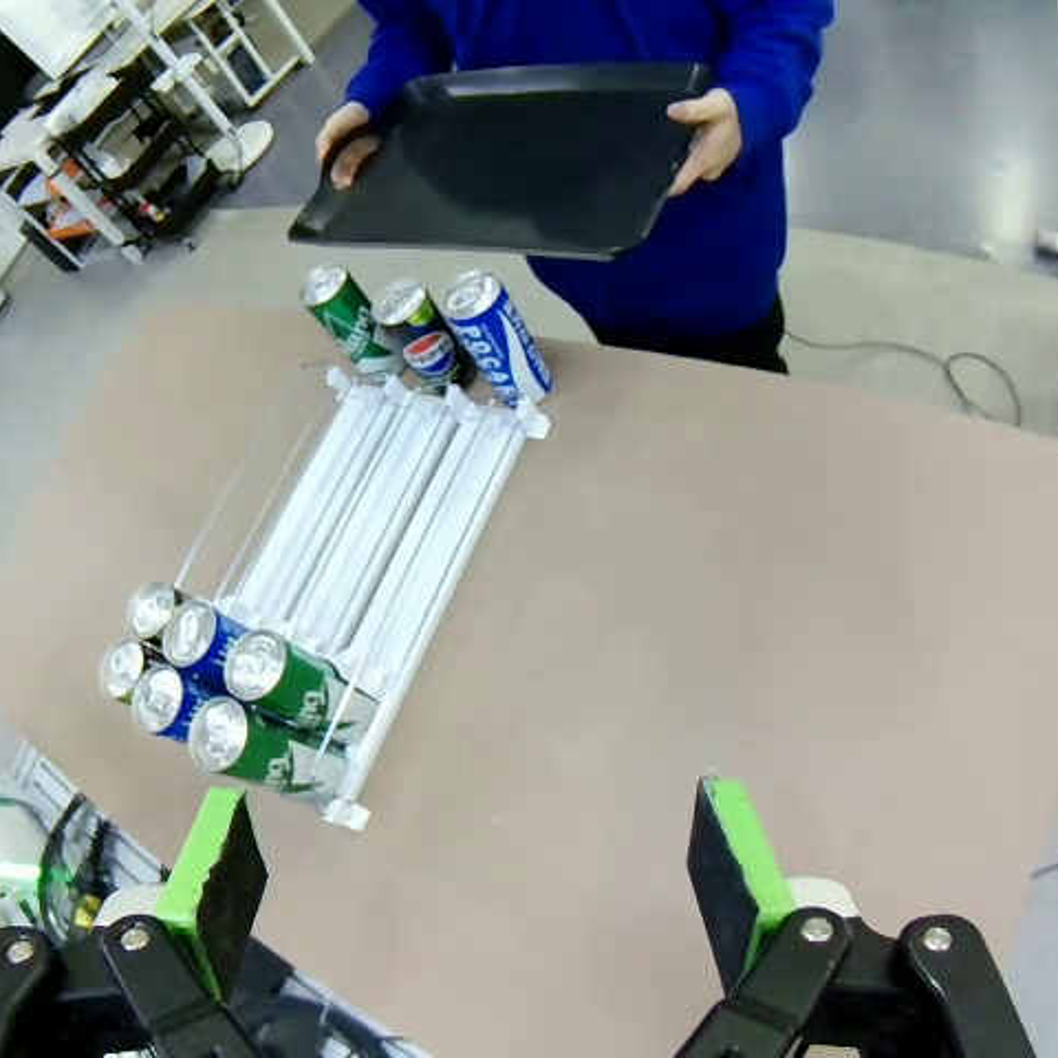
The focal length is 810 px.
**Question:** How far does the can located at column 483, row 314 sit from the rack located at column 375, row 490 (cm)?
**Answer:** 20.3 centimetres

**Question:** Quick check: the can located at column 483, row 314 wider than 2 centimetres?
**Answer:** yes

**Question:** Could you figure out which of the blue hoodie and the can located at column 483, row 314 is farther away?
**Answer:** the blue hoodie

